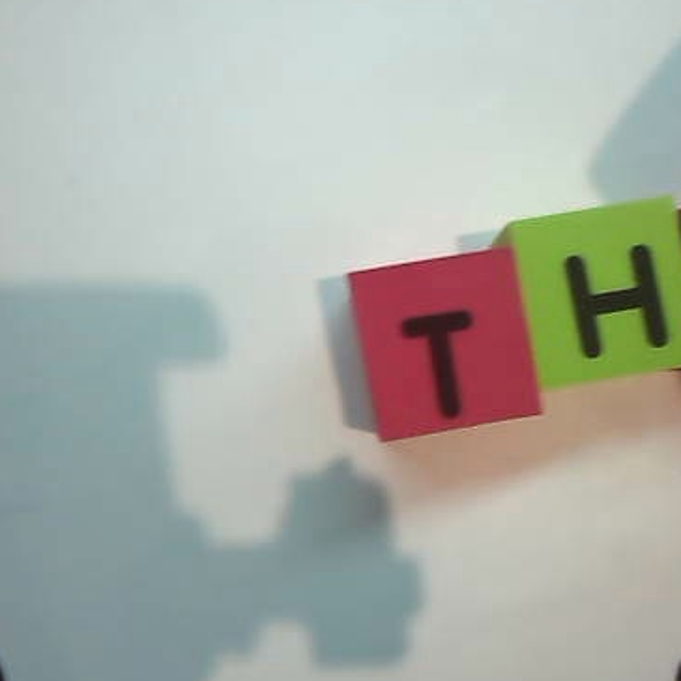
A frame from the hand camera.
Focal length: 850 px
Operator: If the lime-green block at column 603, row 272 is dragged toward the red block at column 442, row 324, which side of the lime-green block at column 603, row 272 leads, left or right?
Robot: left
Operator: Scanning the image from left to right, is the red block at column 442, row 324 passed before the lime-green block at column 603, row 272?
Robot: yes
